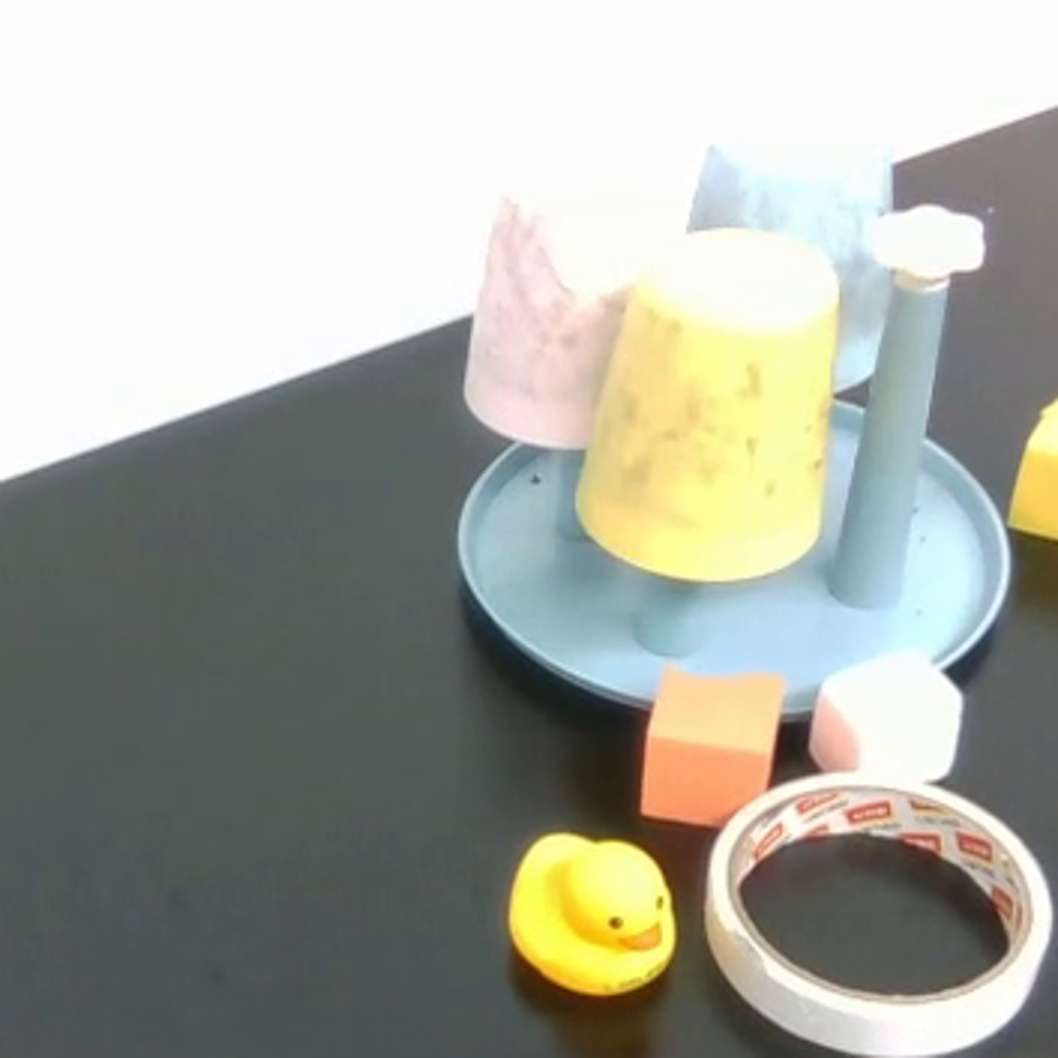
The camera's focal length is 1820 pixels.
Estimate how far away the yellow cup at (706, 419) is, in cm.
58.8
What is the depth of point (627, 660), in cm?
67.4
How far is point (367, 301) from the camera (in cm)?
84.4
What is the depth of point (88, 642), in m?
0.710
